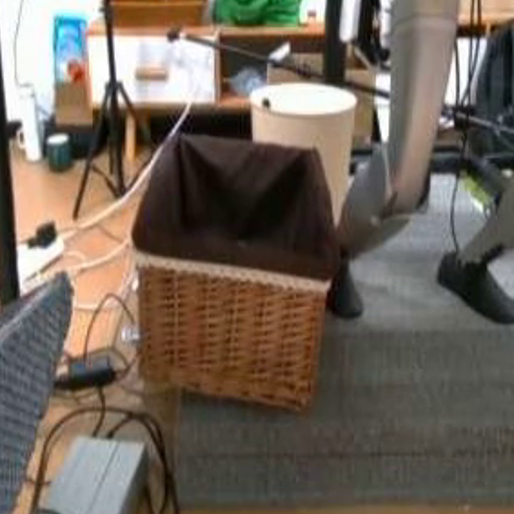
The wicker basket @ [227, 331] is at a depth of 0.934 m.
